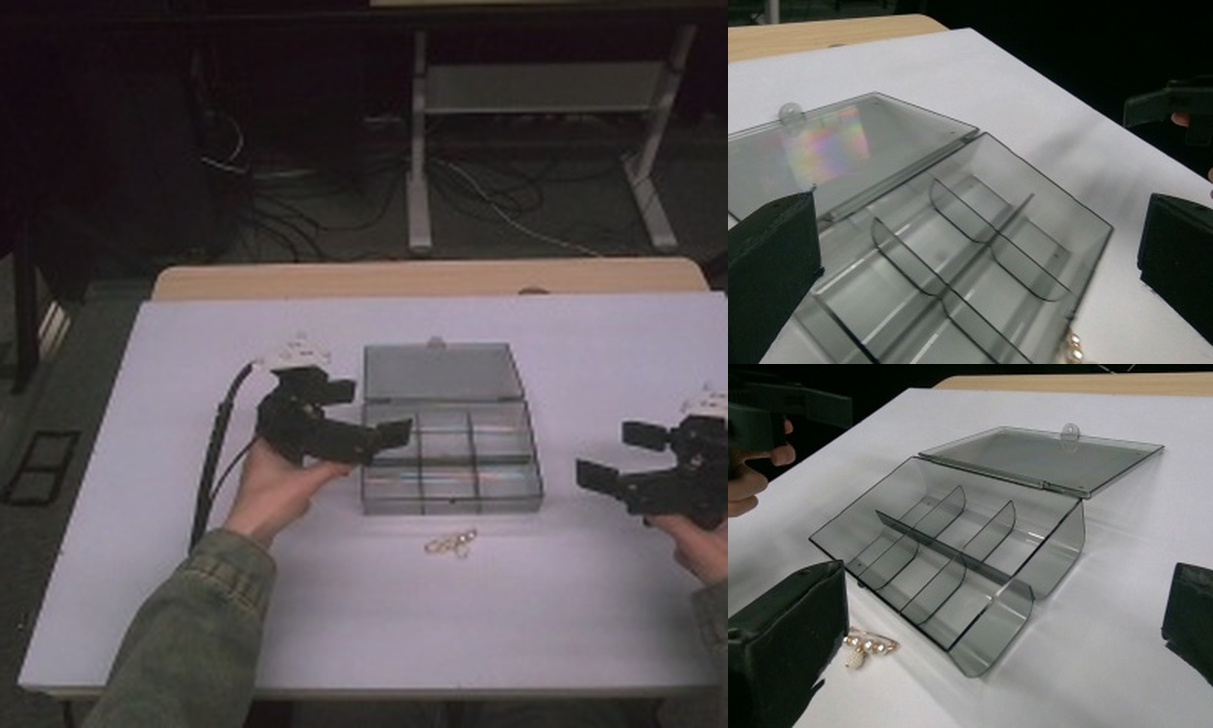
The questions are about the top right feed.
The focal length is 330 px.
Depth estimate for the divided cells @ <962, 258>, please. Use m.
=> approximately 0.231 meters
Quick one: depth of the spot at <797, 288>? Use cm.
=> approximately 7.2 centimeters
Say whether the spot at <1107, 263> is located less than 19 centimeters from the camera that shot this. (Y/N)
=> N
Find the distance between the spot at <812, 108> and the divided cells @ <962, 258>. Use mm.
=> approximately 186 millimeters
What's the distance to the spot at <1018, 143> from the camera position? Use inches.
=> approximately 14.5 inches
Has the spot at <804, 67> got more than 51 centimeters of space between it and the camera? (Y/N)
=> N
